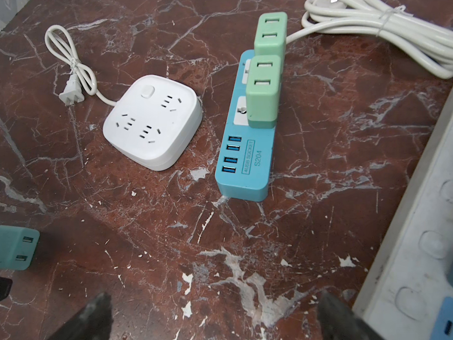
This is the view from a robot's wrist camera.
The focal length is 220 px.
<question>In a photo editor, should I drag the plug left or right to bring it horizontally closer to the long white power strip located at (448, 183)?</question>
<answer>right</answer>
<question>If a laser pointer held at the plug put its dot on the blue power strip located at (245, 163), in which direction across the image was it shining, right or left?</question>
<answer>right</answer>
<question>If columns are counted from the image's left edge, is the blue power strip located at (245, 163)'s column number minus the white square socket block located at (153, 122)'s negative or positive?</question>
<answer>positive</answer>
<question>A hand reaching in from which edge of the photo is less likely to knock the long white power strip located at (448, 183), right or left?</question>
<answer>left</answer>
